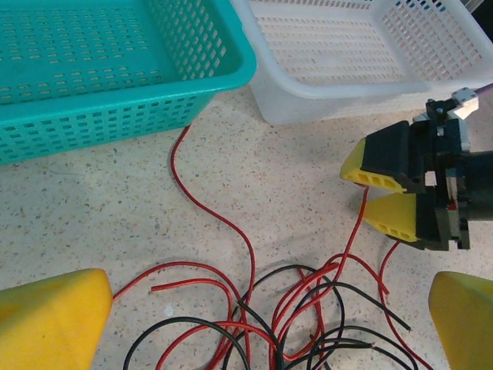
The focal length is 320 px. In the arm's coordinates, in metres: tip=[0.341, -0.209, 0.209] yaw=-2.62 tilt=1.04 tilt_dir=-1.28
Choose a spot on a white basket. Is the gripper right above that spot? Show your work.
White basket: at (331, 96)
Going straight down, the gripper lands at: (184, 330)
Gap right in the picture ≈ 0.089 m
Gap up in the picture ≈ 0.179 m
Picture right, in the arm's axes = (cos(yaw), sin(yaw)) = (cos(-2.62), sin(-2.62)) = (-0.867, -0.498)
Picture up, in the arm's axes = (-sin(yaw), cos(yaw)) = (0.498, -0.867)
Move = gap right * picture right + gap up * picture up = 0.089 * (-0.867, -0.498) + 0.179 * (0.498, -0.867) = (0.012, -0.200) m
Goal = tip + move = (0.341, -0.209) + (0.012, -0.200) = (0.353, -0.409) m
Distance to move = sqrt(0.012^2 + (-0.200)^2) = 0.200 m
Lined up (within 0.02 m)? 0.200 >= 0.02, so no
